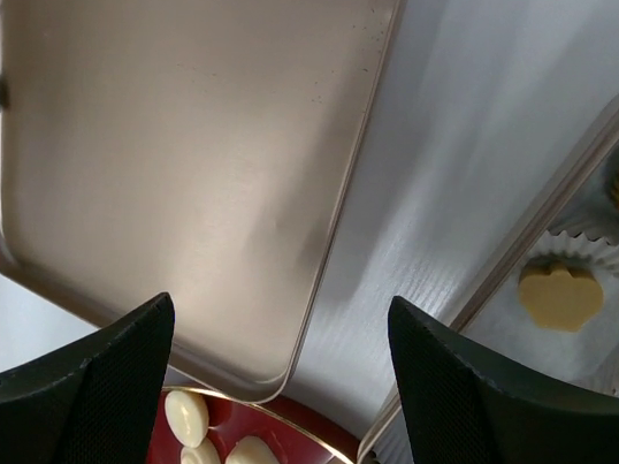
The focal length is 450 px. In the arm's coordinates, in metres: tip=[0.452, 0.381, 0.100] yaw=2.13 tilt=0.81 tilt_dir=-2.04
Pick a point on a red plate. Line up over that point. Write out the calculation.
Red plate: at (303, 448)
Spot straight below the gripper: (357, 259)
Offset right in the picture: about -0.028 m
Offset up in the picture: about -0.111 m
Picture right, in the arm's axes = (cos(yaw), sin(yaw)) = (cos(2.13), sin(2.13)) = (-0.531, 0.848)
Picture up, in the arm's axes = (-sin(yaw), cos(yaw)) = (-0.848, -0.531)
Move = offset right * picture right + offset up * picture up = -0.028 * (-0.531, 0.848) + (-0.111) * (-0.848, -0.531) = (0.109, 0.035) m
Goal = tip + move = (0.452, 0.381) + (0.109, 0.035) = (0.561, 0.416) m
Length of the move = sqrt(0.109^2 + 0.035^2) = 0.114 m
Already lined up (within 0.02 m)? 0.114 >= 0.02, so no
